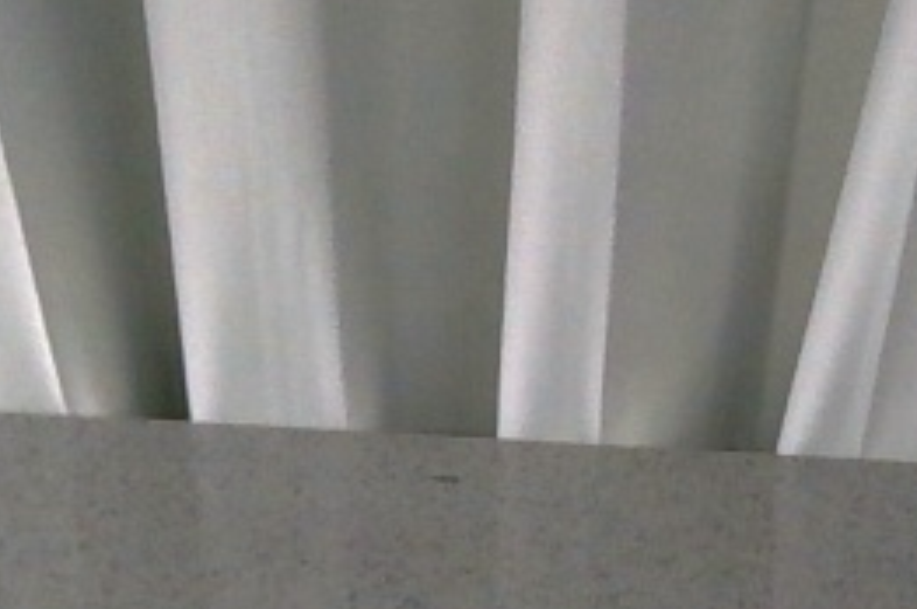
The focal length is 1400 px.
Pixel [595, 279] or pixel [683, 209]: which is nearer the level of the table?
It's pixel [595, 279].
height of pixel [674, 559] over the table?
Its height is 0.0 centimetres.
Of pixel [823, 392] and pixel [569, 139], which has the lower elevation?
Pixel [823, 392] is lower.
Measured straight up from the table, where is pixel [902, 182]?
It's 14.1 centimetres up.
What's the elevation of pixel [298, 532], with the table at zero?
Its height is 0.0 centimetres.
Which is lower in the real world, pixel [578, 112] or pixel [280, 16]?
It's pixel [578, 112].
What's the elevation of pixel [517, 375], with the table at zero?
It's 3.3 centimetres up.
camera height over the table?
The camera is at 33.5 centimetres.
